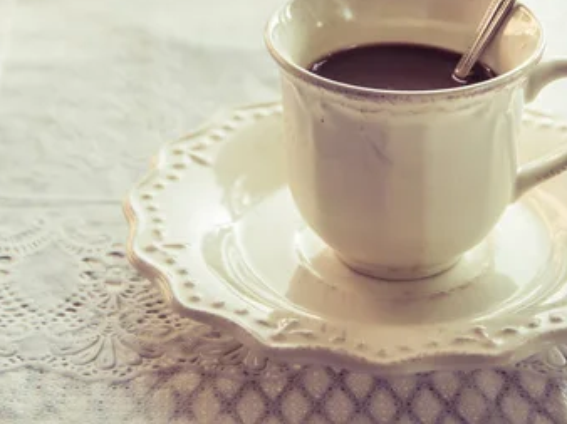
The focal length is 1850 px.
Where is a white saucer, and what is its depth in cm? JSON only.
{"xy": [373, 320], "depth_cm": 53.5}
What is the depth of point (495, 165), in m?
0.55
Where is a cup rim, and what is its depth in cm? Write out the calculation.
Pixel: (401, 94)
Edges: (267, 44), (535, 61)
Apparent size = √((535 − 267)² + (61 − 44)²) = 269 px
Physical size ≈ 7.7 cm
Depth = focal length × physical size ÷ apparent size = 1850 × 7.7 ÷ 269 = 53.0 cm
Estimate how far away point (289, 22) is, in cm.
57.1
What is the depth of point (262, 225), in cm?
58.8
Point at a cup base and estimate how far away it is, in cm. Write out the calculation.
Pixel: (395, 270)
Edges: (336, 255), (450, 268)
Apparent size = √((450 − 336)² + (268 − 255)²) = 115 px
Physical size ≈ 3.4 cm
Depth = focal length × physical size ÷ apparent size = 1850 × 3.4 ÷ 115 = 54.7 cm
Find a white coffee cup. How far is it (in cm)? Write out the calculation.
Pixel: (413, 139)
Edges: (265, 39), (530, 186)
Apparent size = √((530 − 265)² + (186 − 39)²) = 303 px
Physical size ≈ 8.9 cm
Depth = focal length × physical size ÷ apparent size = 1850 × 8.9 ÷ 303 = 54.3 cm
